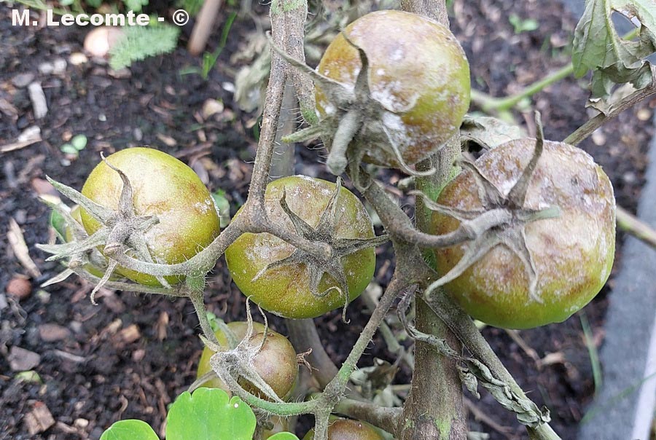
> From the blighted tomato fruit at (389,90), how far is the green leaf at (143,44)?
roughly 21.6 centimeters
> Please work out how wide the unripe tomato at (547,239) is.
The unripe tomato at (547,239): about 6.0 centimeters.
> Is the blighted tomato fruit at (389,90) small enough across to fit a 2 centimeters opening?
No
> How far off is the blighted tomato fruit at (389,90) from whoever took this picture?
The depth is 22.4 centimeters.
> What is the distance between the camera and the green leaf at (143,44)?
That's 39.9 centimeters.
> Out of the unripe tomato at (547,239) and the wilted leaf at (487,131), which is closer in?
The closer one is the unripe tomato.
